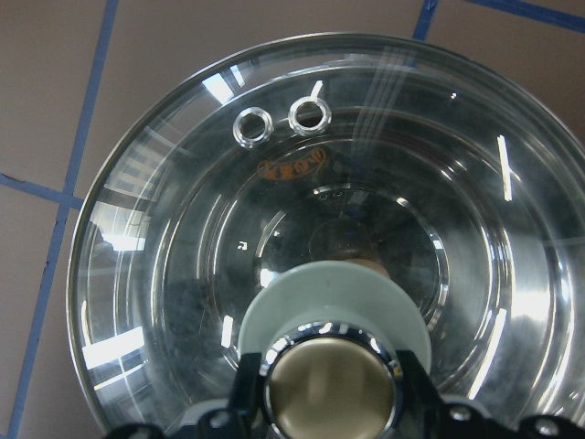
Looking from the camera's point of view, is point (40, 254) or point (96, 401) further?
point (40, 254)

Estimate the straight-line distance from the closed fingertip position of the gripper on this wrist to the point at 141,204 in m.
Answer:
0.122

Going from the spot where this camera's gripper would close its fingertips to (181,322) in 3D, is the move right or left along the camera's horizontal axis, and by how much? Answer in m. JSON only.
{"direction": "left", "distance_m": 0.078}

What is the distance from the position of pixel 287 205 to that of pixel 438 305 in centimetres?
11.7

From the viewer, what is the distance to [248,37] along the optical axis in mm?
332

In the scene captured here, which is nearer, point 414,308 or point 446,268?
point 414,308

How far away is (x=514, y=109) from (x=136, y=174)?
17.7 centimetres

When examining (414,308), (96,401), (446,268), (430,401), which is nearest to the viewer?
(430,401)

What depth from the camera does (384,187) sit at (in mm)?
271

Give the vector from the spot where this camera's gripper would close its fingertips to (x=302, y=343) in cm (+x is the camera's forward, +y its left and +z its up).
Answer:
(-2.4, 1.0, 1.9)

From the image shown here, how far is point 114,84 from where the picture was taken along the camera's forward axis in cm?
34.9

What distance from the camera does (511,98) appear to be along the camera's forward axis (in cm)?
18.9

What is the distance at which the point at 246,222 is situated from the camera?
10.75 inches

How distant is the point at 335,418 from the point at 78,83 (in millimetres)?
343

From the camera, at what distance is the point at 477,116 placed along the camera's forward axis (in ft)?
0.658

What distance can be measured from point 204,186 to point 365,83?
10.1cm

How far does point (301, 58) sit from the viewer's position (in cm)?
19.7

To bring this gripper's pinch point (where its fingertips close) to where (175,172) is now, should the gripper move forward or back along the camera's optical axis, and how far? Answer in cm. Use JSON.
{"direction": "forward", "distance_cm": 5.4}

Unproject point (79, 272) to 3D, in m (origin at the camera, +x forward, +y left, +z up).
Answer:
(0.201, 0.104, -0.026)

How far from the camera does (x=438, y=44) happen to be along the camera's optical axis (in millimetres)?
316

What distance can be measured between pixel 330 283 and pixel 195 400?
13.2 cm

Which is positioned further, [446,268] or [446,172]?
[446,268]

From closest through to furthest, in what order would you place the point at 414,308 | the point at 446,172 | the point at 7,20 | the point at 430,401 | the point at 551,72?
the point at 430,401 < the point at 414,308 < the point at 446,172 < the point at 551,72 < the point at 7,20

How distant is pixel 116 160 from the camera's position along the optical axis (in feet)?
0.642

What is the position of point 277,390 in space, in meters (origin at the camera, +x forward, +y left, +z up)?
(0.135, 0.007, -0.056)

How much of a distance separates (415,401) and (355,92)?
0.478 feet

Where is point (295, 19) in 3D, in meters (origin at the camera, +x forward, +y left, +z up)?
(0.327, 0.002, 0.153)
